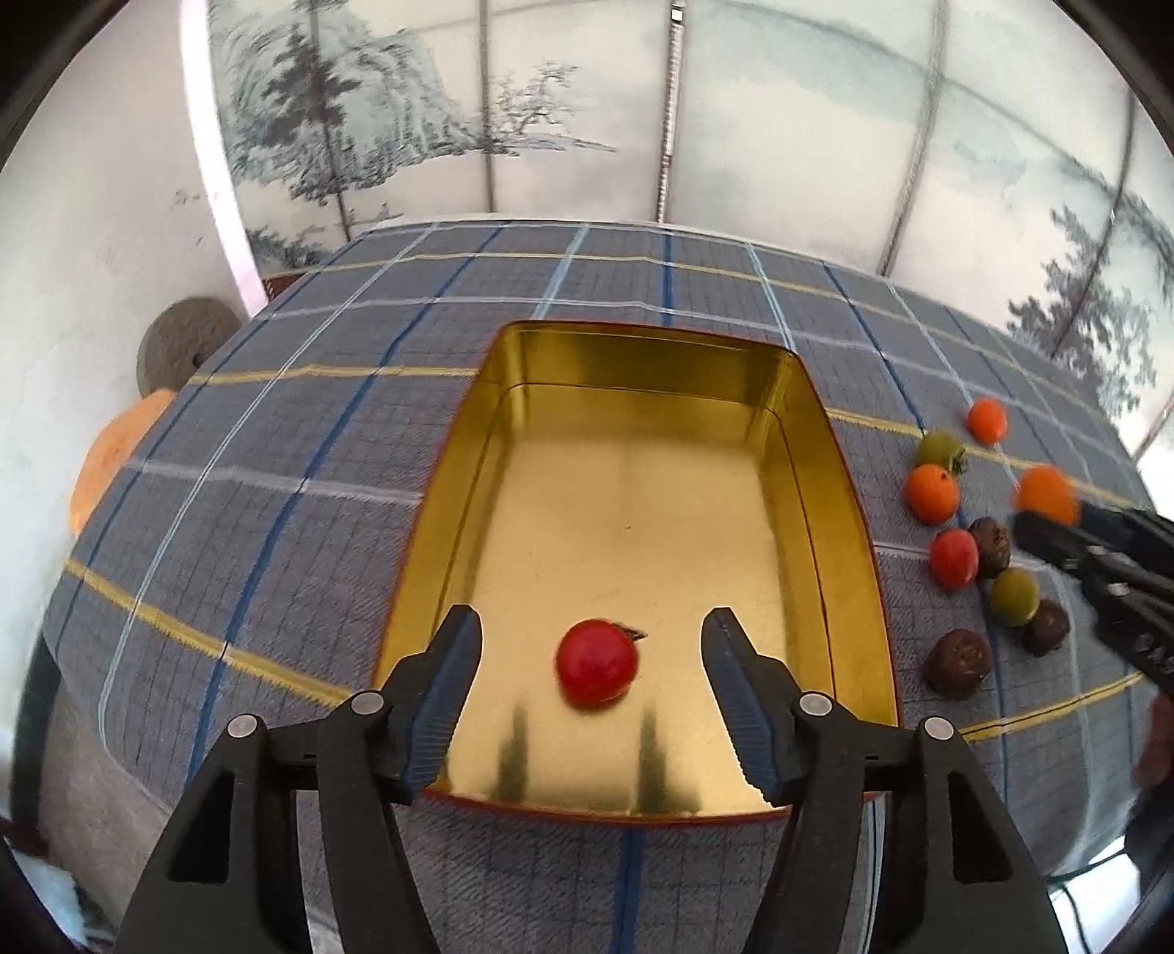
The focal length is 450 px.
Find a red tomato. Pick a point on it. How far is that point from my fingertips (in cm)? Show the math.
Where the fingertips would meet: at (587, 613), depth ≈ 13.1 cm
Red tomato: at (596, 660), depth ≈ 15.2 cm
Ahead = object depth - fingertip depth = 15.2 - 13.1 = 2.1 cm
Right of the fingertips ≈ 0.3 cm
Down from the fingertips ≈ 2.3 cm
Total distance = √(ahead² + right² + down²) = √(2.1² + 0.3² + 2.3²) = 3.1 cm
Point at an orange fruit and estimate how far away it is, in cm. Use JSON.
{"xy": [931, 492], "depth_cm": 20.8}
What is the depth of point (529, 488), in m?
0.231
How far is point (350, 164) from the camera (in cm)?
88.2
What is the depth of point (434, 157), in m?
0.877
